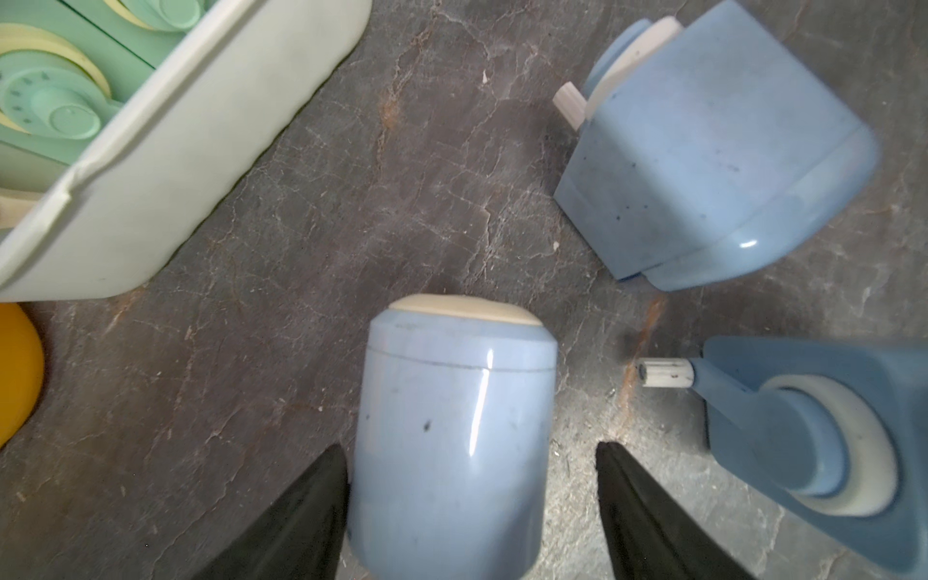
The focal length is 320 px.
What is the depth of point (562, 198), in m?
0.15
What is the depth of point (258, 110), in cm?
14.2
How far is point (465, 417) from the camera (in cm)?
7.4
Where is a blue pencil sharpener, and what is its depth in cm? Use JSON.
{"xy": [723, 155], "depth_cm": 8.8}
